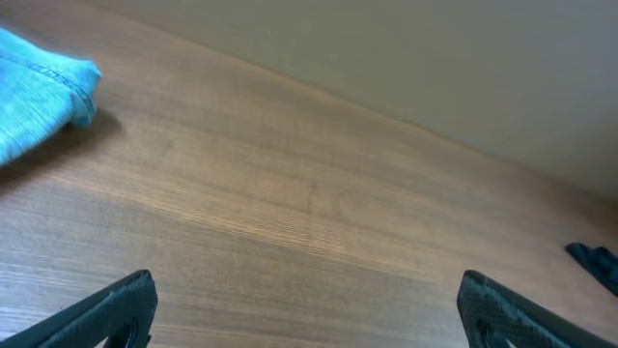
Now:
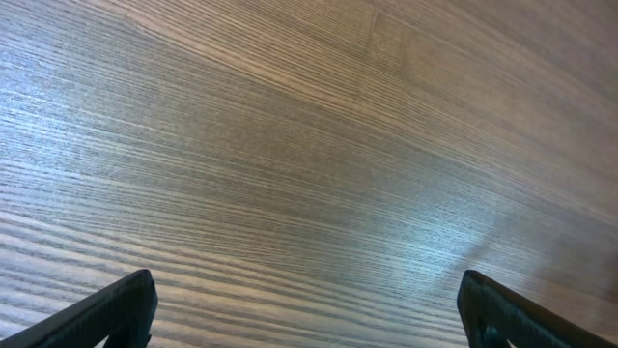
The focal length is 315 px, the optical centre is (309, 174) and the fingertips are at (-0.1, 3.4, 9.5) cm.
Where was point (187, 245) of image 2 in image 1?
out of view
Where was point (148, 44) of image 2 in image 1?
[150, 216]
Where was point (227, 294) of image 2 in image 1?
out of view
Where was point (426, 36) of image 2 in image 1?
[349, 195]
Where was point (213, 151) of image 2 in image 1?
[201, 286]
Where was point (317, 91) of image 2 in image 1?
[278, 236]
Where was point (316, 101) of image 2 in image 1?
[279, 243]
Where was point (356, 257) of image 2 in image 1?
out of view
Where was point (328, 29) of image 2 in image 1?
[279, 197]
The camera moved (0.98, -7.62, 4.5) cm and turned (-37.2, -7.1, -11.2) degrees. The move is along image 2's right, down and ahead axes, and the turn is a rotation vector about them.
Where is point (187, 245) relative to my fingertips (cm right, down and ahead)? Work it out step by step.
Match in image 1: out of view, so can't triangulate
Depth by eye ≈ 18.7 cm
Right of the camera = (x - centre x) · depth / focal length = (187 - 309) · 18.7 / 315 = -7.2 cm
Down from the camera = (y - centre y) · depth / focal length = (245 - 174) · 18.7 / 315 = 4.2 cm
Offset = (right, down, depth) - fingertips = (-7.2, 4.2, 18.7) - (-0.1, 3.4, 9.5) = (-7.1, 0.8, 9.2) cm
Would the fingertips close on that exact spot? no
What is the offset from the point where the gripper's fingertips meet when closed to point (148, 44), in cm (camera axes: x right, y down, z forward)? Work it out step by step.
Match in image 1: (150, 216)
Lens distortion: small
With the camera's turn undone = (150, 216) rotated by (37.2, 7.1, 11.2) degrees = (191, -34)
Parallax in y = -34 - 44 = -78 px
Pixels from centre = -34 - 174 = -208 px
Depth = (focal length · move down - pixels from centre · move ahead) / parallax = (315 · (-7.62) - (-208) · 4.5) / (-78) = (-2400.3 - (-936)) / (-78) = -1464.3 / (-78) = 18.8 cm
Right of the camera ≈ -9.8 cm
Down from the camera ≈ -7.8 cm
Offset = (right, down, depth) - fingertips = (-9.8, -7.8, 18.8) - (-0.1, 3.4, 9.5) = (-9.7, -11.2, 9.3) cm
Would the fingertips close on that exact spot? no
